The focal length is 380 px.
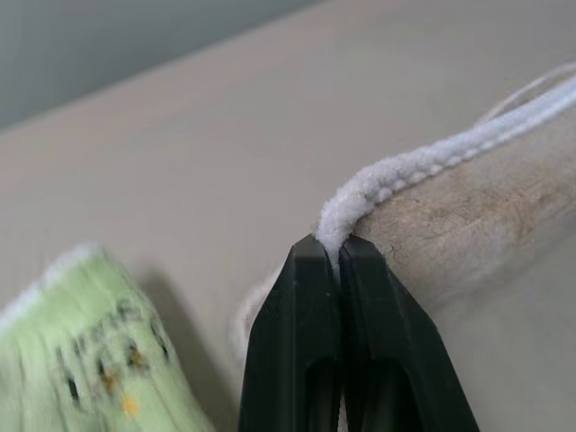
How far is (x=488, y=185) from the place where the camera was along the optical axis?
11.7cm

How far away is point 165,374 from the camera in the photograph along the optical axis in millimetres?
167

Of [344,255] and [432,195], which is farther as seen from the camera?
[432,195]

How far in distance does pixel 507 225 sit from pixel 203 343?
18.2 cm

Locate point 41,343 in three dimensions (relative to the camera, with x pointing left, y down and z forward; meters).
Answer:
(0.123, 0.064, 0.185)

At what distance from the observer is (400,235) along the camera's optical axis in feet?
0.33

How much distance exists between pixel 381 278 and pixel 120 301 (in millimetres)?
166

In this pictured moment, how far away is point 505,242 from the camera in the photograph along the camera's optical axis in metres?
0.11

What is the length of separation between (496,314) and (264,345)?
17.3 centimetres

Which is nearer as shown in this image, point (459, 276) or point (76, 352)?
point (459, 276)

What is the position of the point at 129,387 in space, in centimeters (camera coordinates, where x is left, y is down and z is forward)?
(6.8, 7.4, 16.0)

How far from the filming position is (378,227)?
0.329ft

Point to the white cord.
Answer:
(386,176)

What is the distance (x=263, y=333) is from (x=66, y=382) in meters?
0.15

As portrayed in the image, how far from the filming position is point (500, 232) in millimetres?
111

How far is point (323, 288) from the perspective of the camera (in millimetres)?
71

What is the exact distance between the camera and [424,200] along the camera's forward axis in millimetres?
108
